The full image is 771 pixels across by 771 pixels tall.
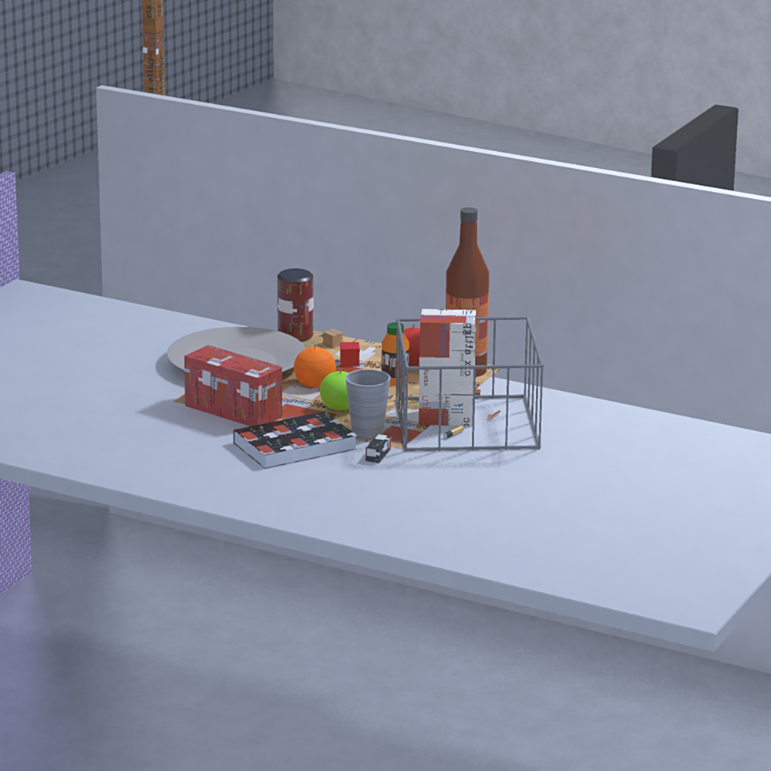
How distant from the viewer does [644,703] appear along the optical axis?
5.264 m

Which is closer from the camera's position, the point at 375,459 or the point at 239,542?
the point at 375,459

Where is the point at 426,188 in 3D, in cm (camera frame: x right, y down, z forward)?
(7.8, -37.1, 537.2)

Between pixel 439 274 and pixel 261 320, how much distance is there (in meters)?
0.425

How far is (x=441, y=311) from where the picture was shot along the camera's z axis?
4829 millimetres

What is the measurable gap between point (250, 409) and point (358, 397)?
0.196 m

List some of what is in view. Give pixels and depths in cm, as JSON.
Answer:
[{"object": "cup", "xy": [367, 401], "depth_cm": 475.8}, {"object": "box", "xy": [378, 449], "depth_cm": 469.5}]

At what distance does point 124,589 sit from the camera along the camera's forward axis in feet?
18.628

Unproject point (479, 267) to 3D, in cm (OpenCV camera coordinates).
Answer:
(16.4, -20.7, 498.2)

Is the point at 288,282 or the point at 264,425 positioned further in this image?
the point at 288,282

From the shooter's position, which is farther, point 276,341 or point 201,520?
point 276,341

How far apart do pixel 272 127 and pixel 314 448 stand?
0.986 m

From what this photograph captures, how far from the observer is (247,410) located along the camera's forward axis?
4.830 metres

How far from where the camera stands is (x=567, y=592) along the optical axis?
14.012 feet

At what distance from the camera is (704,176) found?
255.57 inches

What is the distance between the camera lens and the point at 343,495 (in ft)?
15.042

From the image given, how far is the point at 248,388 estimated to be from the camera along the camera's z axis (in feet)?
15.790

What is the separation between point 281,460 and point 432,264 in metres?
0.854
